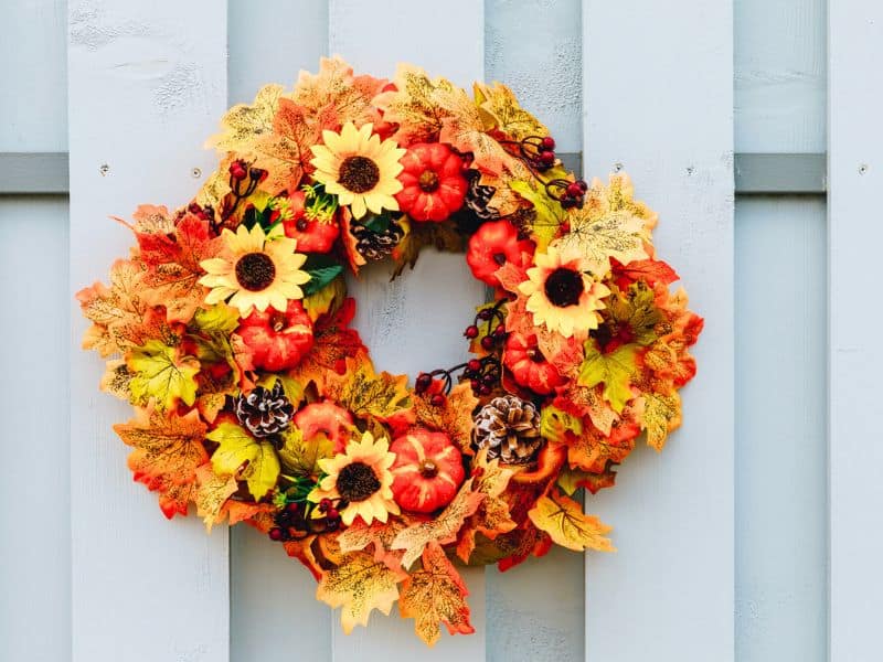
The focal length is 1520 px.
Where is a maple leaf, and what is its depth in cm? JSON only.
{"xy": [489, 508], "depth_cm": 107.7}
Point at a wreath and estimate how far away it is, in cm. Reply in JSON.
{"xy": [311, 375], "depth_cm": 112.2}
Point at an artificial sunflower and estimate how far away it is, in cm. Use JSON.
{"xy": [255, 270], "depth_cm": 109.3}
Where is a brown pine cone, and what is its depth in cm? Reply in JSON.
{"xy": [508, 429], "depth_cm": 109.5}
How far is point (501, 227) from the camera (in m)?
1.104
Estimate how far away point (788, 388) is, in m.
1.156
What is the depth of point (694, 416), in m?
1.132
